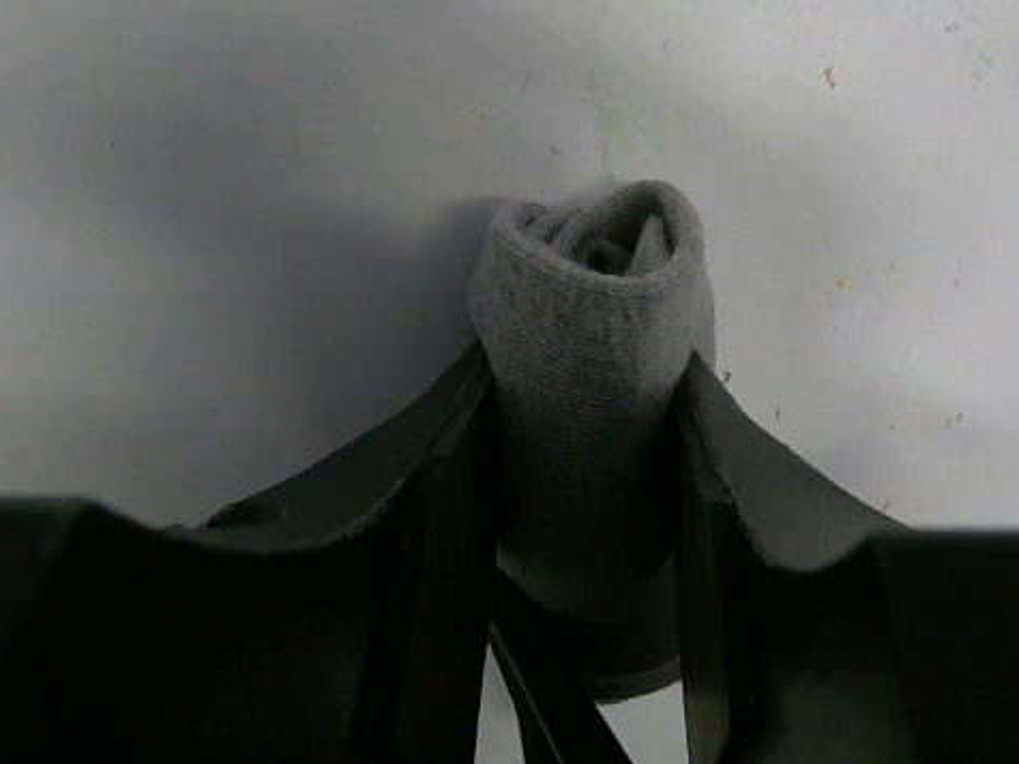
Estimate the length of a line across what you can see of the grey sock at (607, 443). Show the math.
Real size ≈ 6.8 cm
Endpoints: (581, 211), (625, 590)
Apparent size = √((625 − 581)² + (590 − 211)²) = 382 px
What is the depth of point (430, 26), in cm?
13.6
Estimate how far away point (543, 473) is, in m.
0.127
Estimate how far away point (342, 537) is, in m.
0.063
